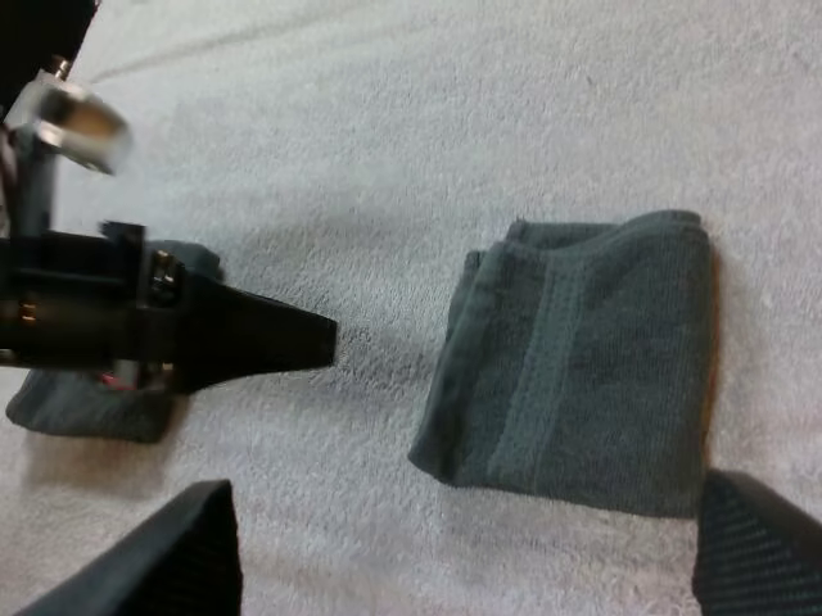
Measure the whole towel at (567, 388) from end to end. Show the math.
True span ≈ 14.6 cm
Edges: (551, 497), (593, 225)
Apparent span = √((593 − 551)² + (497 − 225)²) = 275 px
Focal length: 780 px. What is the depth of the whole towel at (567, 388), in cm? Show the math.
Distance = focal length × true span ÷ apparent span = 780 × 14.6 ÷ 275 = 41.4 cm
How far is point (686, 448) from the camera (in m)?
0.357
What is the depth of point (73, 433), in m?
0.531
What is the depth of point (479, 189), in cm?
46.7
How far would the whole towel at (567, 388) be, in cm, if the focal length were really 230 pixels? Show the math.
Distance = focal length × true span ÷ apparent span = 230 × 14.6 ÷ 275 = 12.2 cm
